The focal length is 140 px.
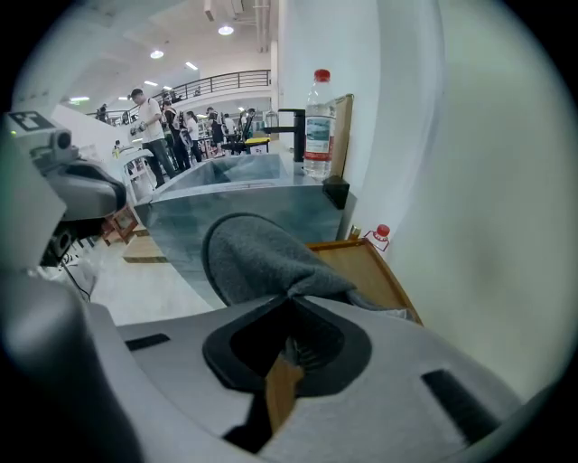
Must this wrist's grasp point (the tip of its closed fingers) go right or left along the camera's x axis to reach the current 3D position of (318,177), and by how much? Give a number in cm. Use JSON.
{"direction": "right", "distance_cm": 7.1}

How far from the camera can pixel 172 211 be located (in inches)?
9.62

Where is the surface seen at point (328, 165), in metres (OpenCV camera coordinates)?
(0.084, -0.140, 0.285)

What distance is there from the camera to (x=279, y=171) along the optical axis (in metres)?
0.66

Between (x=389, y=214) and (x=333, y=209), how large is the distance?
17.8 cm

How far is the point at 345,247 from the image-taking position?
1.046 ft

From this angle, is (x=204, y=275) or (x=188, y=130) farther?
(x=188, y=130)

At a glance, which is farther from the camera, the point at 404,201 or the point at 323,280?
the point at 404,201

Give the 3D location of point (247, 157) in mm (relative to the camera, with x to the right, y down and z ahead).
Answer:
(-214, -339, 607)

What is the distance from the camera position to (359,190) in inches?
11.36

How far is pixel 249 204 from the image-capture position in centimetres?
26.9

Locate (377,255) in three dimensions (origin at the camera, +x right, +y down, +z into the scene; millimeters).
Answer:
(207, 67, 288)

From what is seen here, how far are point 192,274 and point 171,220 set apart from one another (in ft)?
0.71

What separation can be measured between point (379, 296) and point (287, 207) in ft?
0.85

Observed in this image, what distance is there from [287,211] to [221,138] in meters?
5.13

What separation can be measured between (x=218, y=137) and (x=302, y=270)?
5.34m

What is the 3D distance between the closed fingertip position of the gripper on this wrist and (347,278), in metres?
0.20

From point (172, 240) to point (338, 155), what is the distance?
1.636 feet

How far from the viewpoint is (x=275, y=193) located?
26.4 centimetres

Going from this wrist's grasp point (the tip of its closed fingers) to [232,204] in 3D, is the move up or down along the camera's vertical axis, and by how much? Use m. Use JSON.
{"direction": "up", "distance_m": 0.098}

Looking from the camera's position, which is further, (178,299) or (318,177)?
(178,299)

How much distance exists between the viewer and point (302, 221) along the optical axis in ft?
1.03

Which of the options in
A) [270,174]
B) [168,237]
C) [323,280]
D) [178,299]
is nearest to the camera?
[323,280]

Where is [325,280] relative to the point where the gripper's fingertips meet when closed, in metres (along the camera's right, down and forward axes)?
(0.039, -0.004, 0.011)

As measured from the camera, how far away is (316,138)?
0.815 ft

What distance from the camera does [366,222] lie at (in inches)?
13.31

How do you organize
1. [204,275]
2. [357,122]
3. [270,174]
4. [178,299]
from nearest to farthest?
[357,122]
[204,275]
[270,174]
[178,299]
